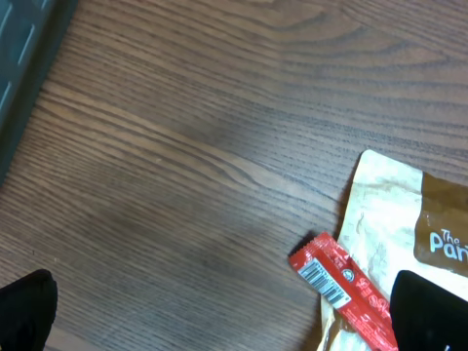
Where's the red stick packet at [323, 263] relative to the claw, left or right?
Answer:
right
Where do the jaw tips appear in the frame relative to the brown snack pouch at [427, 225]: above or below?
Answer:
below
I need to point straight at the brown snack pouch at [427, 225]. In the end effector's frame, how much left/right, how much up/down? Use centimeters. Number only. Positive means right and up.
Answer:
(13.3, -4.4)
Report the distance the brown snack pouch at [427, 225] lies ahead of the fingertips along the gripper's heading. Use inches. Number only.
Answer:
3.8
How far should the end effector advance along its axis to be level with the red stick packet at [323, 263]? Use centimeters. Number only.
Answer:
8.9
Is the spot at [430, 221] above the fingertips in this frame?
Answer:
yes
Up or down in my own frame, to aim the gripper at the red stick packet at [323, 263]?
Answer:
down
